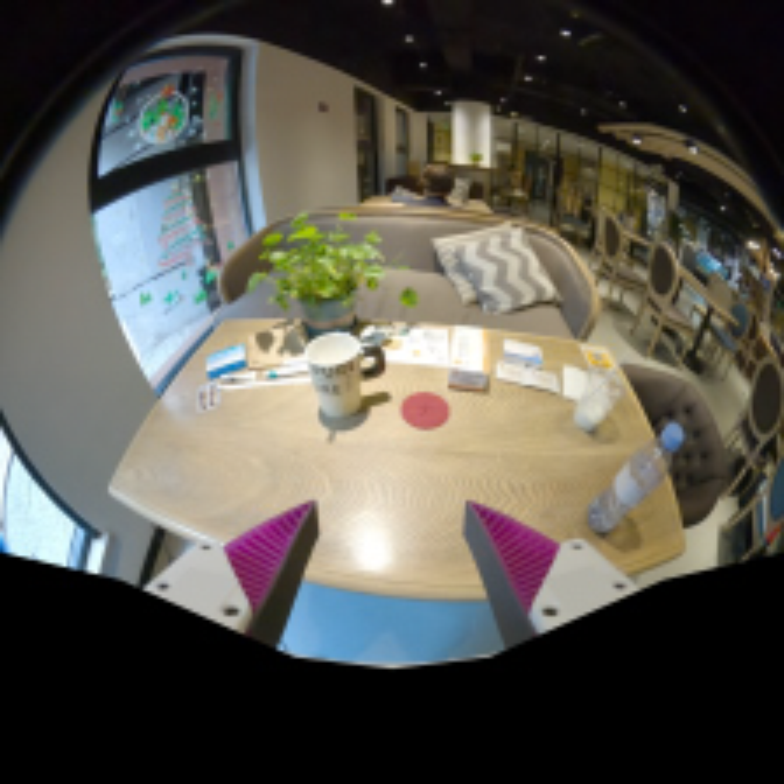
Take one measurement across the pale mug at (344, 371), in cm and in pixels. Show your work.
Physical span ≈ 14.0 cm
Opposite edges: (344, 334), (344, 414)
Apparent span = 414 − 334 = 80 px
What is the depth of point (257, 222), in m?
1.631
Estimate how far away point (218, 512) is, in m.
0.401
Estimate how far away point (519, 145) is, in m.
4.001
